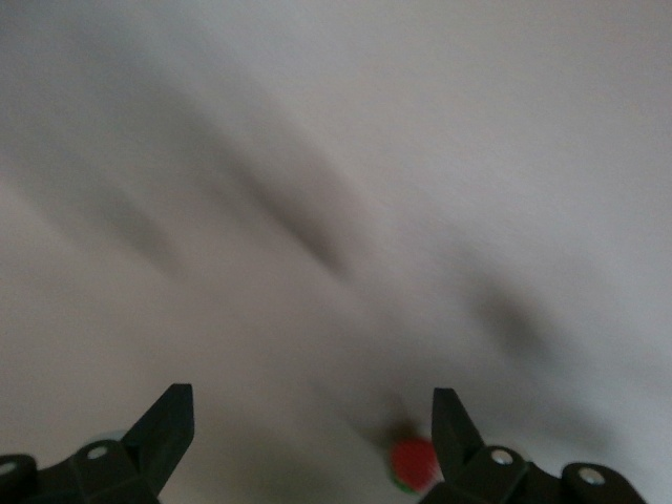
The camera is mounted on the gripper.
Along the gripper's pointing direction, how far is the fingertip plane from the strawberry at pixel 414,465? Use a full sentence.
The fingertips would draw even with the strawberry at pixel 414,465 after a forward move of 86 millimetres.

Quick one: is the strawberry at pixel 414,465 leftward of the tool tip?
no

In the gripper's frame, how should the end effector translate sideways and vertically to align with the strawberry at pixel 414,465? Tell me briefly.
The gripper should go 58 millimetres right and 78 millimetres down.

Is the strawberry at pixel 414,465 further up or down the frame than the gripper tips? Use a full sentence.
In the frame, the strawberry at pixel 414,465 appears further down.

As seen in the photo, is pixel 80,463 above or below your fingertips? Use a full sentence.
In the photo, pixel 80,463 is below the fingertips.

